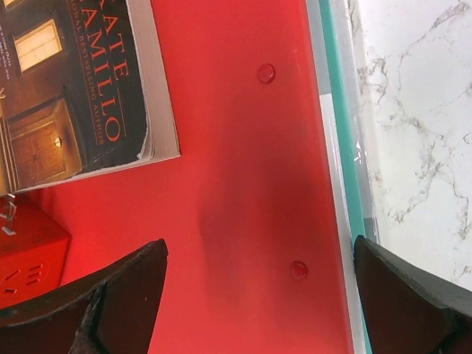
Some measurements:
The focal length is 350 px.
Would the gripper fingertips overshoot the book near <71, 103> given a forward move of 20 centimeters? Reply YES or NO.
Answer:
YES
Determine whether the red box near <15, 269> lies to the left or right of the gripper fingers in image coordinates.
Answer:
left
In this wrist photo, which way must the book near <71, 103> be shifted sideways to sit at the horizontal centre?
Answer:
right
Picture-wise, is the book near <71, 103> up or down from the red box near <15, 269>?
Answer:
up
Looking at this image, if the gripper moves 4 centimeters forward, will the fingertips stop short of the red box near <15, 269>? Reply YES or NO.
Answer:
NO
